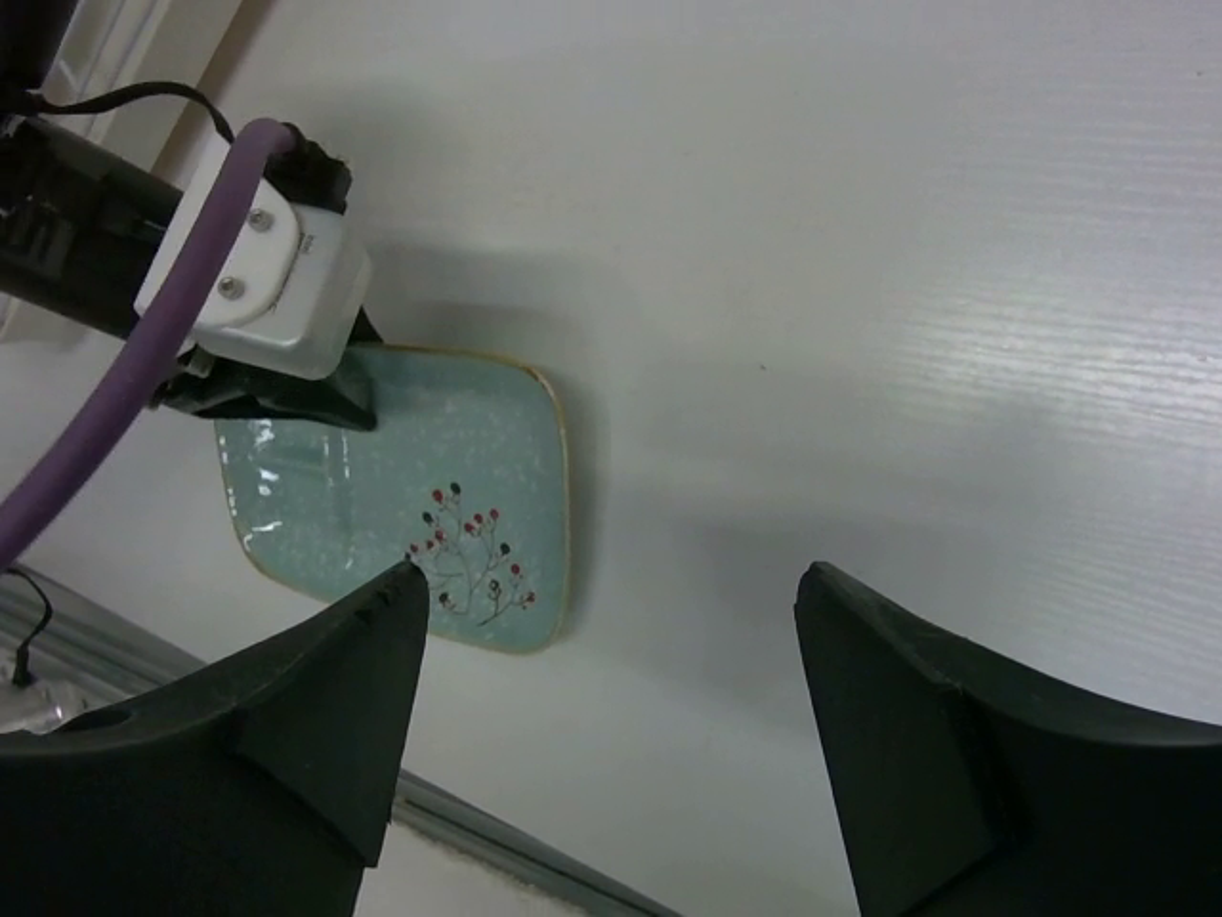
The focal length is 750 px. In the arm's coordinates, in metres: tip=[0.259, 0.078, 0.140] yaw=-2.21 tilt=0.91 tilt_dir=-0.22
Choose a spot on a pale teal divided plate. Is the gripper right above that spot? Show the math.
Pale teal divided plate: pixel (455, 486)
Spot straight below the gripper: (803, 510)
Offset right in the image ≈ -0.148 m
Offset up in the image ≈ 0.007 m
Image right, in the arm's axes = (cos(yaw), sin(yaw)) = (cos(-2.21), sin(-2.21)) = (-0.597, -0.803)
Image up, in the arm's axes = (-sin(yaw), cos(yaw)) = (0.803, -0.597)
Move = offset right × image right + offset up × image up = -0.148 × (-0.597, -0.803) + 0.007 × (0.803, -0.597) = (0.094, 0.115) m
Goal = tip + move = (0.259, 0.078) + (0.094, 0.115) = (0.353, 0.193) m
Distance to move = √(0.094² + 0.115²) = 0.149 m
Lined up (within 0.02 m)? 0.149 ≥ 0.02, so no
